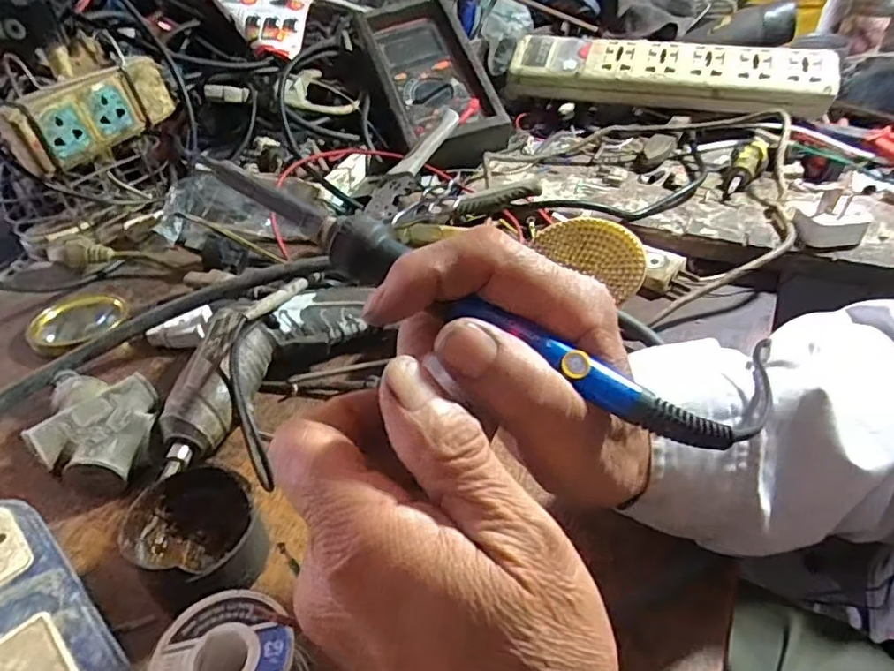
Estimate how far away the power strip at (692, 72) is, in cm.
64.8
